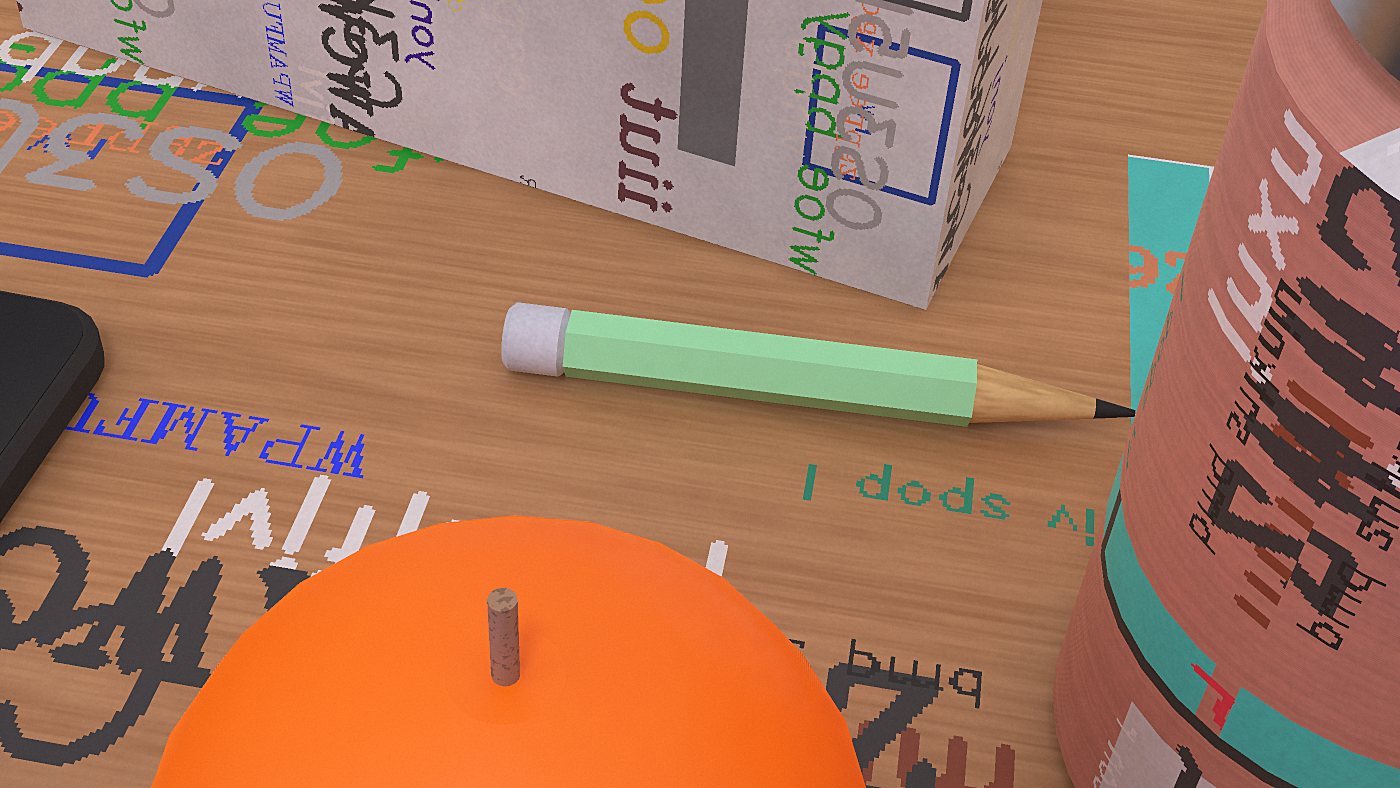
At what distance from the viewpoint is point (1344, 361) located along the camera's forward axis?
0.493 feet

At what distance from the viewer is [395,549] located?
0.17 metres

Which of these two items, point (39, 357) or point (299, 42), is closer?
point (39, 357)

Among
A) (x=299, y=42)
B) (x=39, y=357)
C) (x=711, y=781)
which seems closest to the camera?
(x=711, y=781)

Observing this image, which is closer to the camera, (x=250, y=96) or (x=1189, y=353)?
(x=1189, y=353)

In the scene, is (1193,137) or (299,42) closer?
(299,42)

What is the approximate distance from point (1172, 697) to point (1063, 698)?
0.101ft

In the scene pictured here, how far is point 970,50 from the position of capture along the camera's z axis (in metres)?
0.25

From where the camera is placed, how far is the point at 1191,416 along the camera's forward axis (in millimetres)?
174

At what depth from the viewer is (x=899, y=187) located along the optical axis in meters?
0.27

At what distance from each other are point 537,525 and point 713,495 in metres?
0.09

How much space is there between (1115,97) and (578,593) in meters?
0.22

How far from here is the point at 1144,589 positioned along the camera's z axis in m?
0.19

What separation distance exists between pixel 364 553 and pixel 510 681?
0.03 m

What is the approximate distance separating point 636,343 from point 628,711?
0.12 meters

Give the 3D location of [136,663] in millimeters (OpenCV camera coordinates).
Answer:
(-75, 36, 229)

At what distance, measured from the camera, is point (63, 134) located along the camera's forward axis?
31.2 centimetres

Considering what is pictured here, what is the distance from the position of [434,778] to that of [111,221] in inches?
7.18

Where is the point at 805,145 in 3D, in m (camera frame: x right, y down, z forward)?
(0.017, -0.040, 0.277)

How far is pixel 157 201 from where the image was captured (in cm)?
30.0

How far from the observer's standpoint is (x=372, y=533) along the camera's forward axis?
0.25 m

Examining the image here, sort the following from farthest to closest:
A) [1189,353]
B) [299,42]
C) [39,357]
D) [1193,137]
[1193,137], [299,42], [39,357], [1189,353]

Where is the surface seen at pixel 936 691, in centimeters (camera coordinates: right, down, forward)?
(3.2, 4.0, 23.3)
